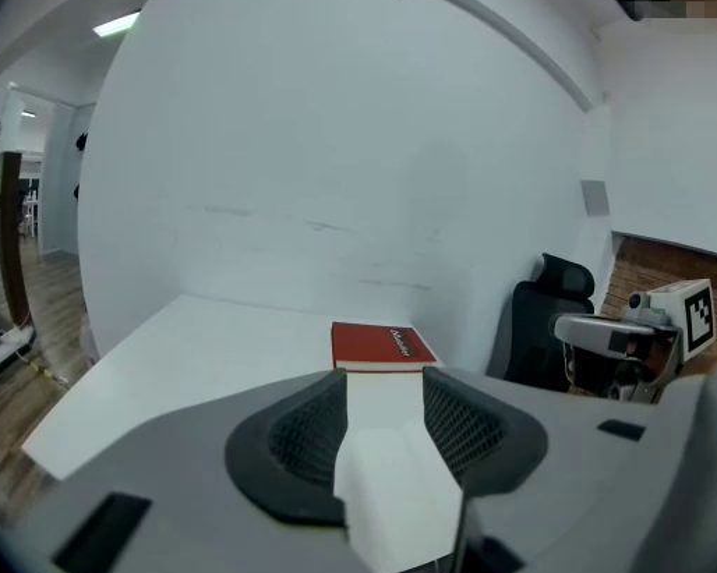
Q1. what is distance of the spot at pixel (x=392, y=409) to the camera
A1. About 37.0 cm from the camera.

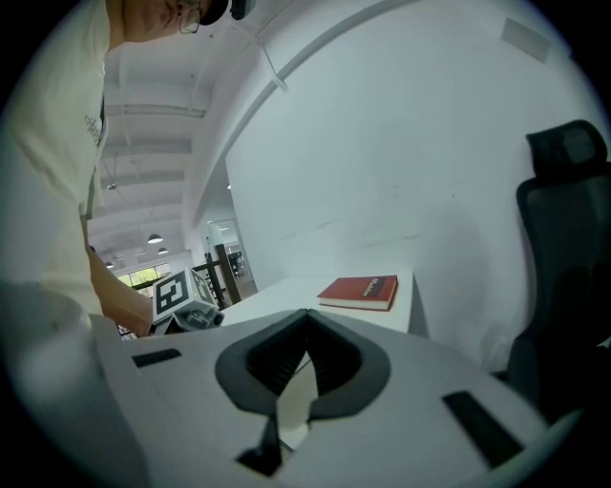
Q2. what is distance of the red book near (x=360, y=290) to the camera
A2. About 44.4 cm from the camera.

